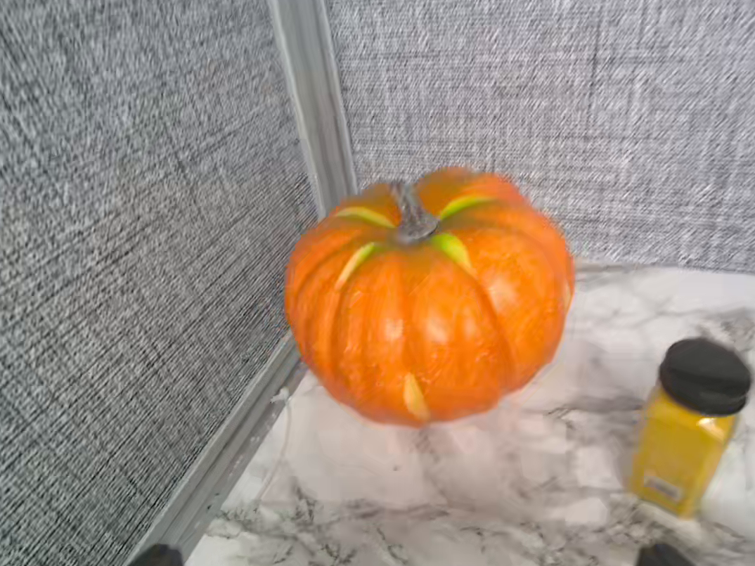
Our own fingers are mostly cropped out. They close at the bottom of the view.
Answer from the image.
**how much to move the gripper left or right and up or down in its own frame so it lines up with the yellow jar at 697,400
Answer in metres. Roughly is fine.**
0.15 to the right, 0.06 down

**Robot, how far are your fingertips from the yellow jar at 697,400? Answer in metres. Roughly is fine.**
0.21

